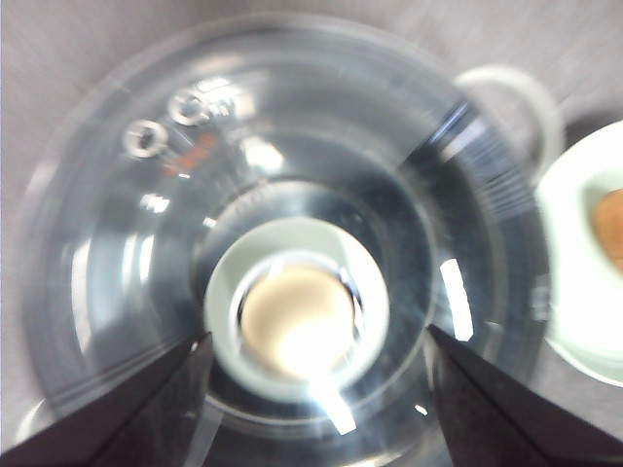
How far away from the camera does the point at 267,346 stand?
0.494 feet

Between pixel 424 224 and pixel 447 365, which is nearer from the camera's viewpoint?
pixel 447 365

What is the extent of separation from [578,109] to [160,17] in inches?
13.36

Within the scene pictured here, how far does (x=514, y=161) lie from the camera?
21.4cm

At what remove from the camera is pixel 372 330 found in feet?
0.57

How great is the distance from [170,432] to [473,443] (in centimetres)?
6.5

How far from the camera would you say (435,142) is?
0.23 metres

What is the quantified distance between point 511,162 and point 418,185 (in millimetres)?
73

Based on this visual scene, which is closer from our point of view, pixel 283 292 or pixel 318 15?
pixel 283 292

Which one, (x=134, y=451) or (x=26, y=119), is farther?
(x=26, y=119)

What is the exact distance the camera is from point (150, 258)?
273 millimetres

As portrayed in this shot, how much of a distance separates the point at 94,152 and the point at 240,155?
0.09 m

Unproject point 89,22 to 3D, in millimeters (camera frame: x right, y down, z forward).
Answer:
(-178, -160, 337)

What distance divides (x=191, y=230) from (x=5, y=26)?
22.4cm

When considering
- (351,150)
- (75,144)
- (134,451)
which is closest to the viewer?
(134,451)

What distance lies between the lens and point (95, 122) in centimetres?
19.3

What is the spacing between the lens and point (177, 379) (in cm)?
9.9

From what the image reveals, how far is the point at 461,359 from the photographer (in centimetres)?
10.4

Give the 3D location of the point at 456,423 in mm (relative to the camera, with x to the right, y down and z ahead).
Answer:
(31, 44, 103)

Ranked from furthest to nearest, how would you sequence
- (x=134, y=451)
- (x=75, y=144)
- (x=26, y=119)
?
(x=26, y=119) → (x=75, y=144) → (x=134, y=451)

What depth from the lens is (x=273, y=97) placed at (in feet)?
0.72

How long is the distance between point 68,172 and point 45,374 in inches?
3.61

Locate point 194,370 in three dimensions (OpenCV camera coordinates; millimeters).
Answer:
(-31, 33, 107)
